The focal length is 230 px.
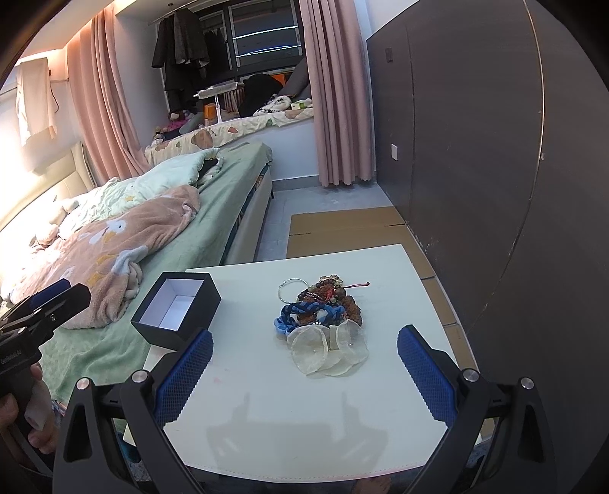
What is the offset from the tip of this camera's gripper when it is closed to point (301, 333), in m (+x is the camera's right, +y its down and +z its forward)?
(-0.005, 0.053, 0.147)

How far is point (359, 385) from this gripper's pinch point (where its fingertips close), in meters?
0.17

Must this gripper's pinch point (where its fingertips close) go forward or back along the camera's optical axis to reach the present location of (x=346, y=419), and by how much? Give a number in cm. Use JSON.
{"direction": "forward", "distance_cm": 8.2}

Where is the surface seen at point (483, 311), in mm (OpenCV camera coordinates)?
(582, 166, 585)

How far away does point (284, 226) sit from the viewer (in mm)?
1435

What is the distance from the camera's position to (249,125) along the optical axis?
60.65 inches

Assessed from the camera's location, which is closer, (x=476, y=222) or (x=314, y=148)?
(x=476, y=222)

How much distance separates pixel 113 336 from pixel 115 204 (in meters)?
0.90

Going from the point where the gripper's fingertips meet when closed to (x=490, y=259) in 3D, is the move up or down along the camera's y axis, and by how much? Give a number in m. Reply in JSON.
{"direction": "up", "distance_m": 0.038}

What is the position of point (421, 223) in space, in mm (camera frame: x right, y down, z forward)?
(585, -186, 1061)

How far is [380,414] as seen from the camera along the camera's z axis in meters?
0.21

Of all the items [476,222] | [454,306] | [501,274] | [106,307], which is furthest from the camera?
[454,306]

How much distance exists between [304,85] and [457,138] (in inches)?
57.90

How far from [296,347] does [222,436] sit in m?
0.15

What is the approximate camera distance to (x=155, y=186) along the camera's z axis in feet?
2.70

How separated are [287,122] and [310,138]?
8.33 inches

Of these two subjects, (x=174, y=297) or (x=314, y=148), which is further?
(x=314, y=148)

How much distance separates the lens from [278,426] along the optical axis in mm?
213

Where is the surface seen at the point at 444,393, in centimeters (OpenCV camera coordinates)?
(4.8, 4.6, 6.0)

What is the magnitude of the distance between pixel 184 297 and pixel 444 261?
93.5cm

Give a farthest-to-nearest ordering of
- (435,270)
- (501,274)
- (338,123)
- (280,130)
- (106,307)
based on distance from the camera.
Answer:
(280,130), (338,123), (435,270), (501,274), (106,307)

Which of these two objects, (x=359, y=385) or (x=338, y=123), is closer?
(x=359, y=385)

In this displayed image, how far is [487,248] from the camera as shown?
558 millimetres

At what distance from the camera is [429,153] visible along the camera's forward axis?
830 mm

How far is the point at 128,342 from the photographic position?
320mm

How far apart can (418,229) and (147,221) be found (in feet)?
3.87

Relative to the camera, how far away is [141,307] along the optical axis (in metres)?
0.30
